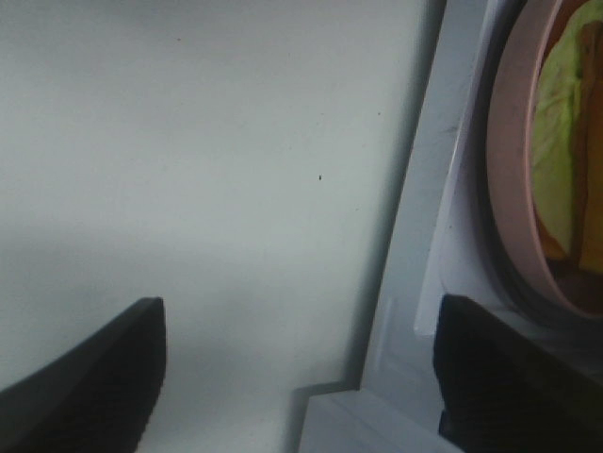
jaw alignment to the green-yellow filling at <556, 160> ... 5.2 inches right; 0.3 inches up
remaining stroke from the jaw tips to the green-yellow filling at <556, 160> ... 5.1 inches
